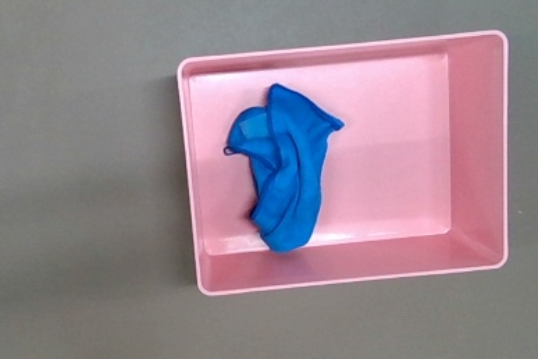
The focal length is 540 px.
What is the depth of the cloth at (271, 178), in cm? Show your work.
Real size ≈ 16.1 cm
Opposite edges: (258, 228), (297, 91)
Size in the image = √((297 − 258)² + (228 − 91)²) = 142 px
Distance from the camera = focal length × real size / size in the image = 540 × 16.1 / 142 = 61.2 cm
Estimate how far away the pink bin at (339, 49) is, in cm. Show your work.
Real size ≈ 33.4 cm
Opposite edges: (188, 178), (507, 149)
Size in the image = √((507 − 188)² + (178 − 149)²) = 320 px
Distance from the camera = focal length × real size / size in the image = 540 × 33.4 / 320 = 56.4 cm
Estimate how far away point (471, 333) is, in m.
0.664
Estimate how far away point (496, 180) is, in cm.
54.8
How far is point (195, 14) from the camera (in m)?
0.601
